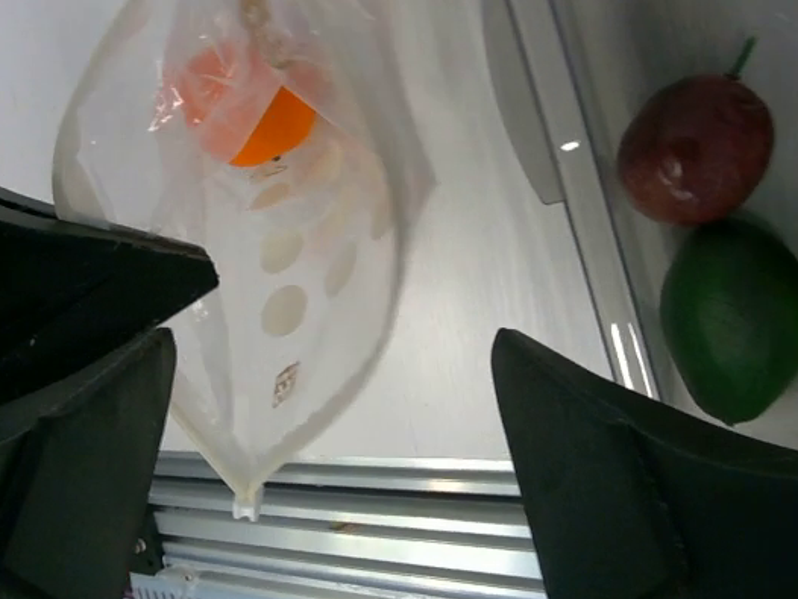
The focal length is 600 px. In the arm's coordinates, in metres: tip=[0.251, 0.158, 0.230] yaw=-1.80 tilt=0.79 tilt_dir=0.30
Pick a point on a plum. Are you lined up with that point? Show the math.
Plum: at (694, 150)
Where the gripper would land if it went straight down: (508, 229)
Error right in the image ≈ 0.084 m
Error up in the image ≈ 0.045 m
Image right, in the arm's axes = (cos(yaw), sin(yaw)) = (cos(-1.80), sin(-1.80)) = (-0.227, -0.974)
Image up, in the arm's axes = (-sin(yaw), cos(yaw)) = (0.974, -0.227)
Move = error right * image right + error up * image up = 0.084 * (-0.227, -0.974) + 0.045 * (0.974, -0.227) = (0.025, -0.092) m
Goal = tip + move = (0.251, 0.158) + (0.025, -0.092) = (0.276, 0.066) m
Length of the move = sqrt(0.025^2 + (-0.092)^2) = 0.095 m
Lined up (within 0.02 m)? 0.095 >= 0.02, so no
